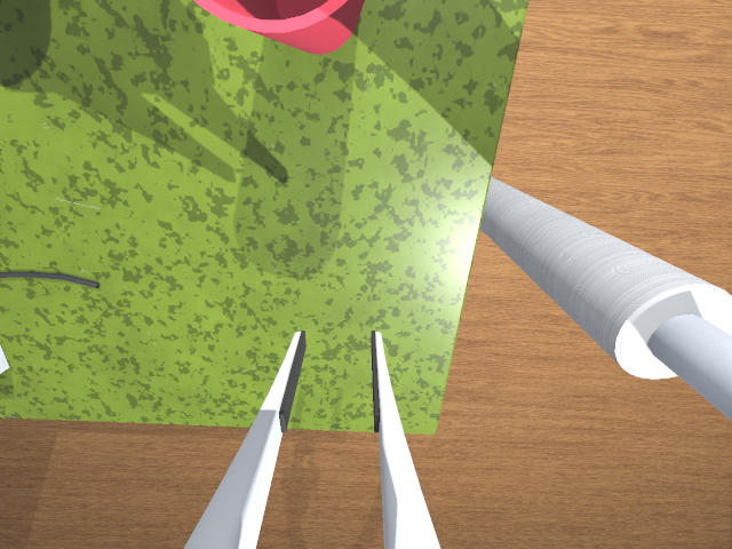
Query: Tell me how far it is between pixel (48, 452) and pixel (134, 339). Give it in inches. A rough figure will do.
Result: Roughly 85 inches in a straight line.
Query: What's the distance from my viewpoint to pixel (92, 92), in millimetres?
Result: Approximately 205 millimetres.
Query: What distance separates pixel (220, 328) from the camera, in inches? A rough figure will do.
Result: 11 inches.
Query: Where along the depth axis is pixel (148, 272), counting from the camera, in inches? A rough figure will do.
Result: Close to 10 inches.
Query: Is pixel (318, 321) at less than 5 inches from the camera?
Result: No.
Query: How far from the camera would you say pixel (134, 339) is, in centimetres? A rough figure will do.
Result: 28 centimetres, roughly.
